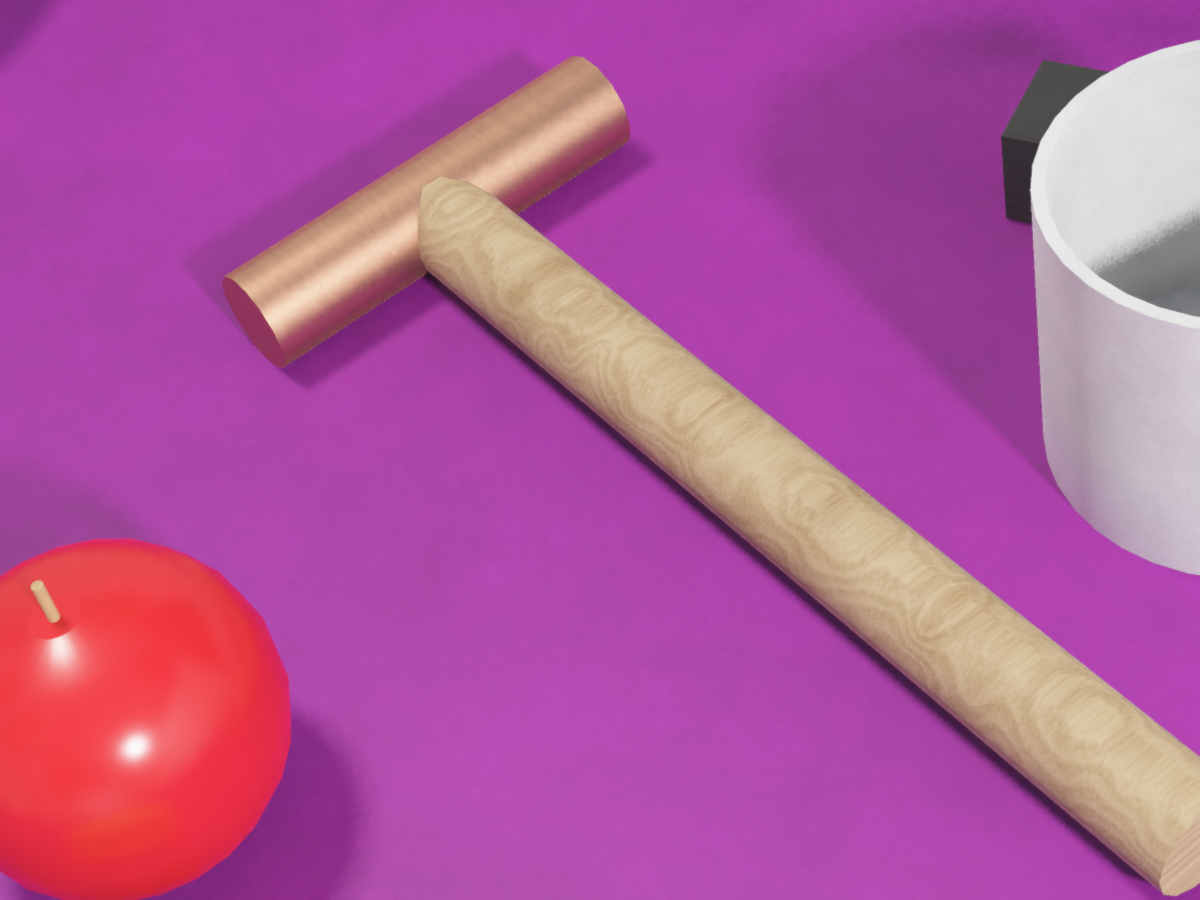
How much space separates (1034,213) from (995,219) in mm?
110

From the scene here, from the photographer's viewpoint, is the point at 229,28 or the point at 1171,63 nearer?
the point at 1171,63

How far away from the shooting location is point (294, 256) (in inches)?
24.23

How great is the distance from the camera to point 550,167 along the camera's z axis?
2.095 ft

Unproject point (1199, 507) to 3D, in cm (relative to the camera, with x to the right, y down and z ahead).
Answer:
(12.5, 1.2, 52.2)

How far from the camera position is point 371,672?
1.834ft

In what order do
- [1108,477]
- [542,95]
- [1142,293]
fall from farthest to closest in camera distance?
[542,95]
[1142,293]
[1108,477]

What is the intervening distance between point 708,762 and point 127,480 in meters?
0.172

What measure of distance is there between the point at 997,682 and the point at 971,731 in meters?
0.017

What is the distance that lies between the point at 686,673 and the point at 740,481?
4.4 centimetres

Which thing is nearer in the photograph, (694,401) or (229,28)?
(694,401)

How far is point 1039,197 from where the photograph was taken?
514 mm

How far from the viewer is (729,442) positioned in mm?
553

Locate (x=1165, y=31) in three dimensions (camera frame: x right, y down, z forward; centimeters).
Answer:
(14.8, -11.0, 65.7)

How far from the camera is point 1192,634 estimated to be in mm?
529

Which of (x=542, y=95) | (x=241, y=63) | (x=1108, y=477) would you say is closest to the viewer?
(x=1108, y=477)

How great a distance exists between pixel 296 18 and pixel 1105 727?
0.350 m

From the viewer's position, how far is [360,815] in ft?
1.751

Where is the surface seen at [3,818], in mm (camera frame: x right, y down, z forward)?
(-116, 72, 487)

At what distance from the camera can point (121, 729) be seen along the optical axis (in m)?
0.482

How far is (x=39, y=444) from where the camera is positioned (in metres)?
0.624

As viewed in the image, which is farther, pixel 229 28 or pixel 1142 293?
pixel 229 28

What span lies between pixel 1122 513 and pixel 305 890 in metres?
0.191
